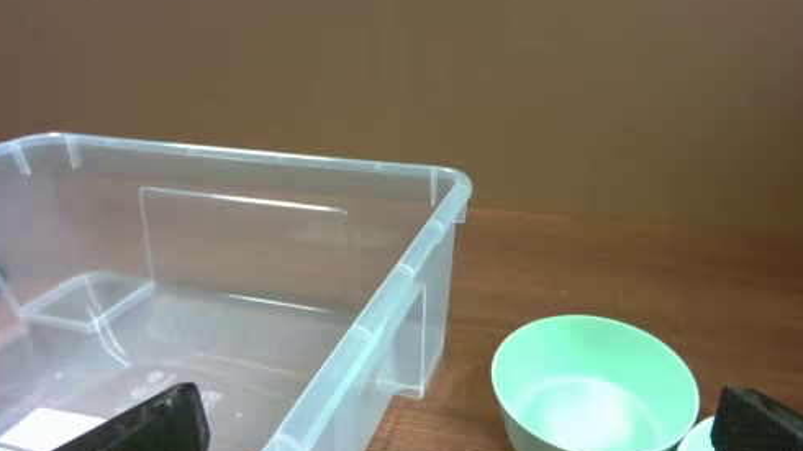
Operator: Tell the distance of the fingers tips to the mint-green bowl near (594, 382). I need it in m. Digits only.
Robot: 0.292
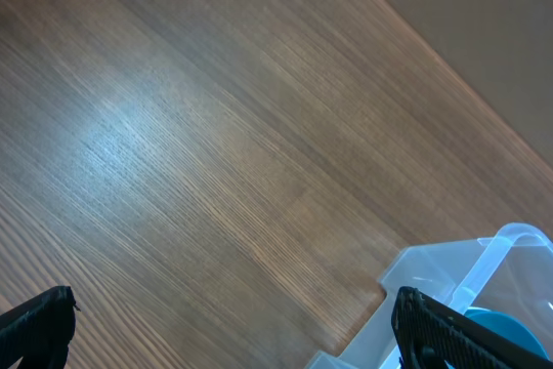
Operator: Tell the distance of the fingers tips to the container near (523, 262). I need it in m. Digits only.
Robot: 0.325
